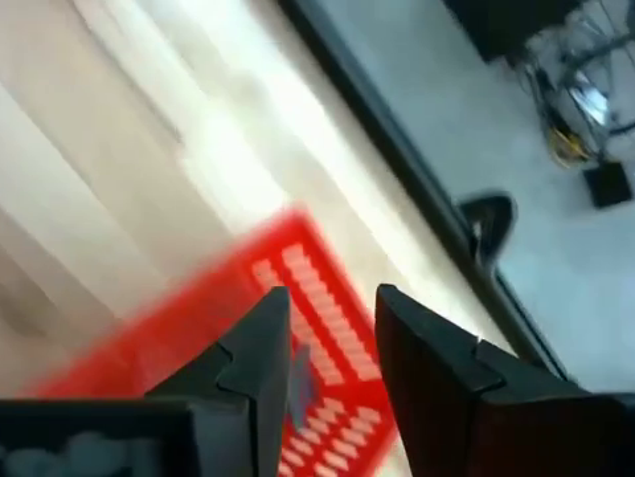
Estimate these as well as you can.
Q1. Between the spot at pixel 594,96 and the red basket at 316,305, what's the distance?
1) 1710 millimeters
2) 2988 millimeters
A1. 2

Q2. Between the spot at pixel 91,371 and the spot at pixel 201,449, what's the distance?
1) 40 millimeters
2) 172 millimeters
3) 357 millimeters
4) 83 millimeters
A2. 2

Q3. Between the spot at pixel 286,27 and the spot at pixel 384,133, what's the distance?
1) 202 millimeters
2) 101 millimeters
3) 403 millimeters
4) 806 millimeters
A3. 2

Q4. Between the spot at pixel 28,97 and the spot at pixel 531,247, what's the distance?
1) 2186 millimeters
2) 542 millimeters
3) 1089 millimeters
4) 270 millimeters
A4. 1

Q5. Distance of the spot at pixel 384,133 from camera < 230 millimeters?
1) Yes
2) No
A5. 2

Q6. I want to know how far the spot at pixel 201,449 is from the camera.
1) 67 millimeters
2) 35 millimeters
3) 18 millimeters
A6. 2

Q7. What's the distance to the red basket at 316,305 from the camera position?
1) 451 millimeters
2) 245 millimeters
A7. 2

